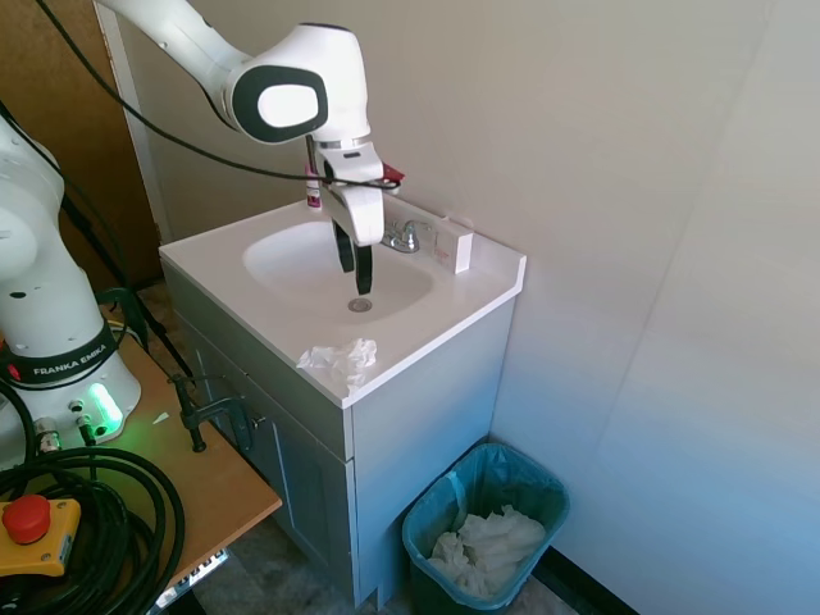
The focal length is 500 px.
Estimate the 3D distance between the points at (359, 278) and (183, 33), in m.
0.368
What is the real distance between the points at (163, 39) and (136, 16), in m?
0.037
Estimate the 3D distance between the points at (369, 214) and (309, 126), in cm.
12.6
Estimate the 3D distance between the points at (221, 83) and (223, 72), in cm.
1.7
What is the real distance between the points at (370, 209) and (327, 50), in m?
0.190
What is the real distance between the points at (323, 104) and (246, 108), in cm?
8.9
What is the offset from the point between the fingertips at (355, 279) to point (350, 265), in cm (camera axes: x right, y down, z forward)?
-1.2, -2.4, 3.1
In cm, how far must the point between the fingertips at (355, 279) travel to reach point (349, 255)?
4.7
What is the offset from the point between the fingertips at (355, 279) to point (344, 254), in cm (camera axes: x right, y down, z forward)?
-2.0, -4.2, 1.7
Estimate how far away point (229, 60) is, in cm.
63.5
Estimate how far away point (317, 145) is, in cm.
65.2
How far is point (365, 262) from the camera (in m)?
0.716
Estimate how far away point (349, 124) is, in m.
0.640
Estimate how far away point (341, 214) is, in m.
0.698
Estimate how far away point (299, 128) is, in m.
0.597
